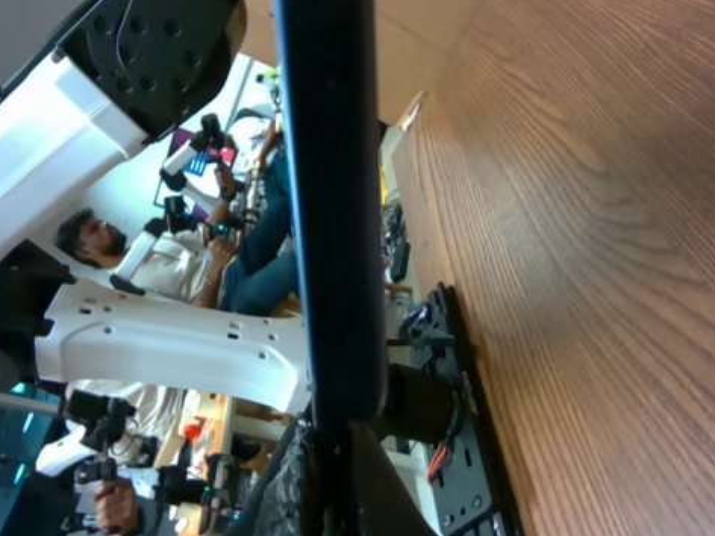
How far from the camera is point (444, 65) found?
79.3 centimetres

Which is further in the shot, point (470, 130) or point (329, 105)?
point (470, 130)

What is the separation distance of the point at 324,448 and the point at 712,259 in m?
0.318

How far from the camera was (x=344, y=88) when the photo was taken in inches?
2.42

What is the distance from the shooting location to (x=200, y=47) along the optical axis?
0.680ft

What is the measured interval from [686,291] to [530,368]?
136mm

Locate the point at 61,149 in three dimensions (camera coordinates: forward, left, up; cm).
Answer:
(23.4, 14.5, 5.8)

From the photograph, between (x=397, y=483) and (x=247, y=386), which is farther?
(x=247, y=386)

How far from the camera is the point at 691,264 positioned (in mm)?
315

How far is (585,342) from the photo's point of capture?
370 millimetres

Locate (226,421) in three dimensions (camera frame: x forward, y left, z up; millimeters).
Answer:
(1474, 397, -464)

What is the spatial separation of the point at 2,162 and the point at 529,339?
0.389m

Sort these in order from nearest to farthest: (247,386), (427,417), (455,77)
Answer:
1. (247,386)
2. (427,417)
3. (455,77)

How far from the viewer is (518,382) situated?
1.371 feet

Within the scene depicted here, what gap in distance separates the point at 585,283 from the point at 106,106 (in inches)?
13.71

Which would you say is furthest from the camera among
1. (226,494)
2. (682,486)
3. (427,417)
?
(226,494)

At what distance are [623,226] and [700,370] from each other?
0.123 meters

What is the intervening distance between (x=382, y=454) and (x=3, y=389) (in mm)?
349

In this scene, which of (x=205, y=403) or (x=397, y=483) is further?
(x=205, y=403)

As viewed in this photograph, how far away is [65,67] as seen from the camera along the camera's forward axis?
0.688ft

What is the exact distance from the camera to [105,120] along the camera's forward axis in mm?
224

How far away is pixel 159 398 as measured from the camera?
77.89 inches

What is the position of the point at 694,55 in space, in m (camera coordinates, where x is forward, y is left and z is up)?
(0.363, -0.247, 0.156)
